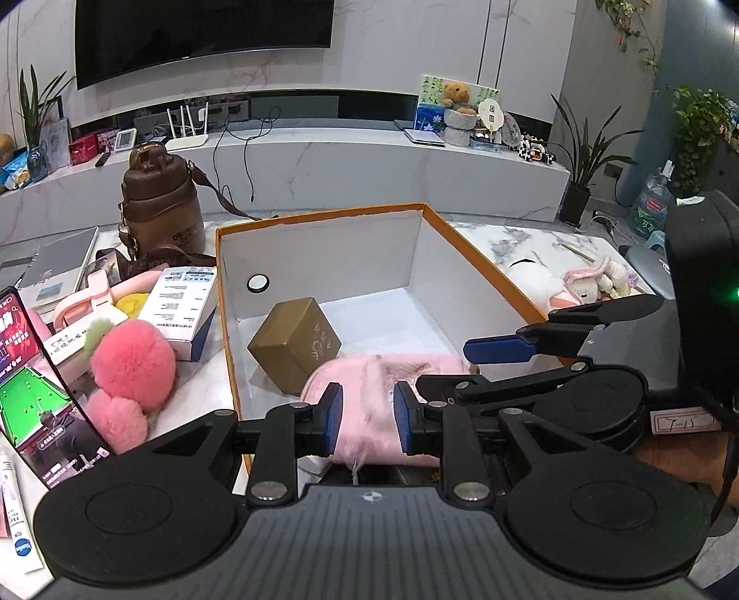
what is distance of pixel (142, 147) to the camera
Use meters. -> 0.325 meters, roughly.
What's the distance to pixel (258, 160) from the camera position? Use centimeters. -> The depth is 122.3 centimeters.
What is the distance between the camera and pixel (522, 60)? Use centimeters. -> I'd estimate 122.9 centimeters.
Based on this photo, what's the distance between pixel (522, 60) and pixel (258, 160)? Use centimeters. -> Close to 132.9 centimeters.
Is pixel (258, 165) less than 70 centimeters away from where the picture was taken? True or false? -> false
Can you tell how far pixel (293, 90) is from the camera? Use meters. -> 1.282 meters, roughly.
